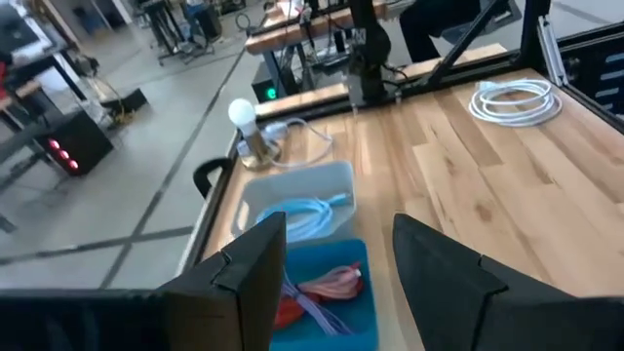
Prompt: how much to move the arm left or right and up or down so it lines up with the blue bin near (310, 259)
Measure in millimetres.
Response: Correction is 17 millimeters to the left and 210 millimeters down.

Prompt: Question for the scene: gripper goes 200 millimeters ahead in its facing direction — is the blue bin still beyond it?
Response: yep

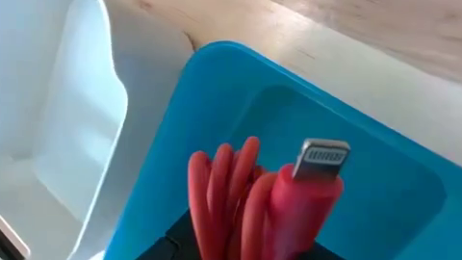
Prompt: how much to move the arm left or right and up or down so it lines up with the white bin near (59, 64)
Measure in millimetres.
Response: Correction is 133 millimeters to the left and 41 millimeters up.

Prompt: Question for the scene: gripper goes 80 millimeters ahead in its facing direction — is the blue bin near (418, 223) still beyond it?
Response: nope

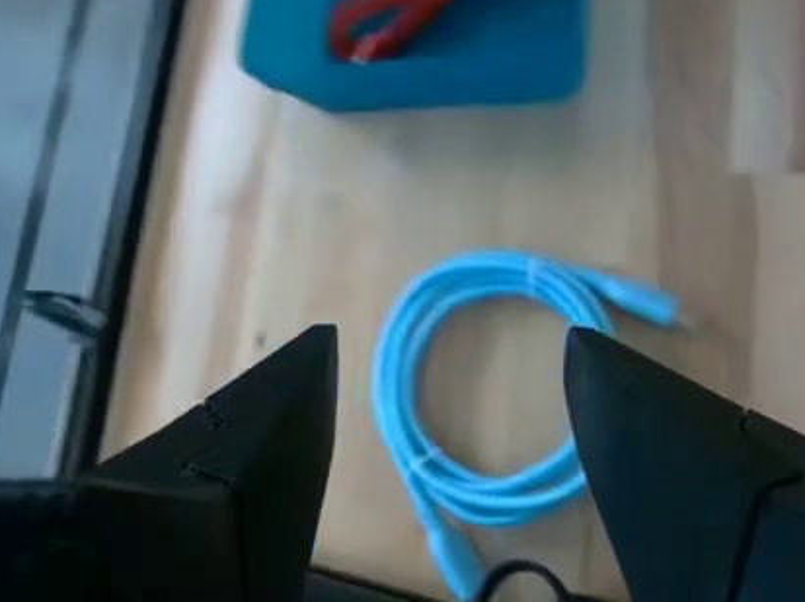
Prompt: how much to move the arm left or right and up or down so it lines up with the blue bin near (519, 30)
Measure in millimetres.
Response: Correction is 60 millimeters to the right and 54 millimeters up.

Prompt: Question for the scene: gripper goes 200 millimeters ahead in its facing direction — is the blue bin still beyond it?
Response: yep

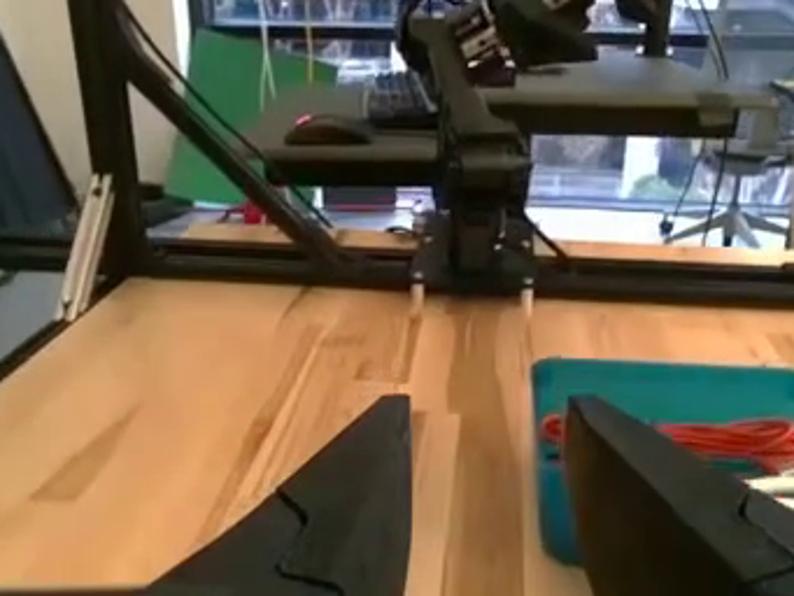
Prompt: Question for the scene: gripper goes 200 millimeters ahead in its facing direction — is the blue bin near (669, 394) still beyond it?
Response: yep

